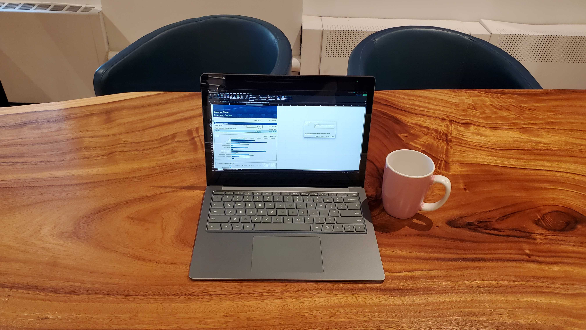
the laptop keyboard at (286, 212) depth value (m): 0.941
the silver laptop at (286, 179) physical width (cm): 27.6
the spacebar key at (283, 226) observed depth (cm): 91.4
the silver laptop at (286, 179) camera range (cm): 98.7
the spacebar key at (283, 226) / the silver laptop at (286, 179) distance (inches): 4.3
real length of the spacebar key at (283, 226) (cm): 9.7
